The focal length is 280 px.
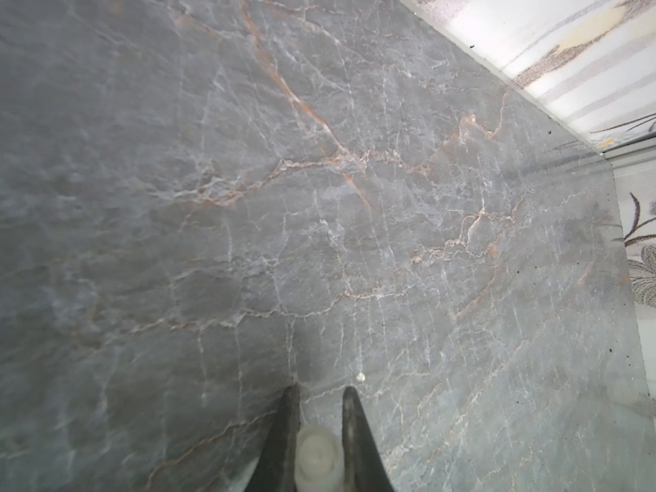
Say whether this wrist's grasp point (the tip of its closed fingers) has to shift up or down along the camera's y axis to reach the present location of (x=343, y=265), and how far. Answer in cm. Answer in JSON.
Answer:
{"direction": "up", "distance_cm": 4.2}

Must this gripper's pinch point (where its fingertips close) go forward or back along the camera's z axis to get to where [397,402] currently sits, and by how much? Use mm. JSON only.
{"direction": "forward", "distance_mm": 33}

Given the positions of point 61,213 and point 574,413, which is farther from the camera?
point 574,413

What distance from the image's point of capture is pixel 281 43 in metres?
0.111

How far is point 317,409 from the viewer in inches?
4.08

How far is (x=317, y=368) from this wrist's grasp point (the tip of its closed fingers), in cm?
1.1

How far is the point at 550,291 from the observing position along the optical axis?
0.822 feet

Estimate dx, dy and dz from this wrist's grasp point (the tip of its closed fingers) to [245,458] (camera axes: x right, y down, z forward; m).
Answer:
(-0.023, 0.014, -0.009)

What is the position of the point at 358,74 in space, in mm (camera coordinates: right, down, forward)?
(15, -80, 137)

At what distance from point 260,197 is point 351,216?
4.3 cm

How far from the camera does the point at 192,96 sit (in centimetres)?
8.8

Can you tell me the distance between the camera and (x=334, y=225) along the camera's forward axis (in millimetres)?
118

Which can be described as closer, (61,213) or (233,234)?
(61,213)

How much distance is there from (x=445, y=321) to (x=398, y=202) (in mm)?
68

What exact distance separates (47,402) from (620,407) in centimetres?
51.7

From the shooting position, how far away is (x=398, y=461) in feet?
0.408

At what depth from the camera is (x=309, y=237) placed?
11.0 cm

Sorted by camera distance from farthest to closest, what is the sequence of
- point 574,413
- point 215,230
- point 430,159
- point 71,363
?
point 574,413 > point 430,159 > point 215,230 > point 71,363

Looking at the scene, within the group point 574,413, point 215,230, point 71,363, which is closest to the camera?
point 71,363

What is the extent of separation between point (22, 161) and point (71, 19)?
40 mm

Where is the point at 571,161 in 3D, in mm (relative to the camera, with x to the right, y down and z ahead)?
(286, -94, 333)

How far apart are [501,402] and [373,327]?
12.2 centimetres

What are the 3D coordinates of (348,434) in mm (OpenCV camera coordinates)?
(5, 44, 70)

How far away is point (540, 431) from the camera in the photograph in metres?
0.210

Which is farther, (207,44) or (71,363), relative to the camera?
(207,44)

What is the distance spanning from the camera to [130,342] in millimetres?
73

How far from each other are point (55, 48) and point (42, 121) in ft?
0.063
